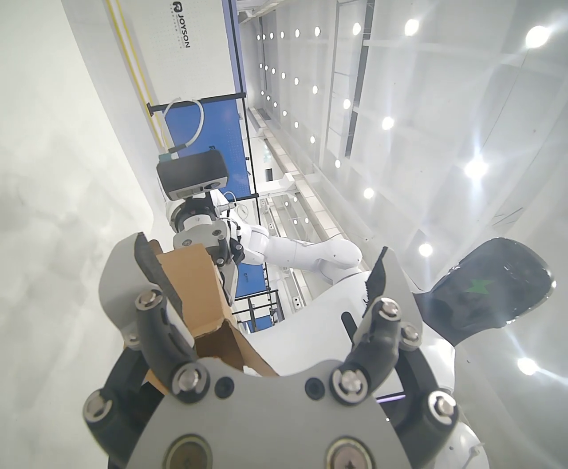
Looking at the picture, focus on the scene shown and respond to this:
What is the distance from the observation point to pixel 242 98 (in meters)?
2.56

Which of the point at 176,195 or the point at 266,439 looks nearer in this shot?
the point at 266,439

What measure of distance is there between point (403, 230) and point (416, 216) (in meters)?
0.43

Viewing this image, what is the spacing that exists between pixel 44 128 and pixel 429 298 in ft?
2.68

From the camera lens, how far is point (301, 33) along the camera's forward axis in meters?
5.46

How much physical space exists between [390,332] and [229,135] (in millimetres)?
3175

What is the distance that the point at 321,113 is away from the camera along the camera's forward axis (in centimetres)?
586.7

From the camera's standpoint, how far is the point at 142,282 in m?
0.08

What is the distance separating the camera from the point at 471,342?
3176 millimetres

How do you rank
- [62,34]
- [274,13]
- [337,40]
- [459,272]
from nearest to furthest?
[62,34] → [459,272] → [337,40] → [274,13]

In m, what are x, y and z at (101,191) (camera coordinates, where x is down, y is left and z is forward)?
(-0.093, 0.339, 0.410)

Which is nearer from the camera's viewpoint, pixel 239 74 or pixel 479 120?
pixel 239 74

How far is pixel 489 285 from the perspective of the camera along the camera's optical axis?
0.41m

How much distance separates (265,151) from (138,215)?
7310 millimetres

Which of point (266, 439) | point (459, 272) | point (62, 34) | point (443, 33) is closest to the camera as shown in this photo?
point (266, 439)

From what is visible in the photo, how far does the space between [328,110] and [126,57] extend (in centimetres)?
471.1

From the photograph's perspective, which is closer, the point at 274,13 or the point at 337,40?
the point at 337,40

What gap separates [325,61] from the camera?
5.04 meters

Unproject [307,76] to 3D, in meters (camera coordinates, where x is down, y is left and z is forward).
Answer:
(-4.562, -1.011, 5.806)

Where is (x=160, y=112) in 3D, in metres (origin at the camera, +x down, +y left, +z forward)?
(-1.550, 1.364, 2.533)

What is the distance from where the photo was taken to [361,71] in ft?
14.20

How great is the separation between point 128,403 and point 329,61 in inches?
258.62

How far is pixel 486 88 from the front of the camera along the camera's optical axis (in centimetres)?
260.6
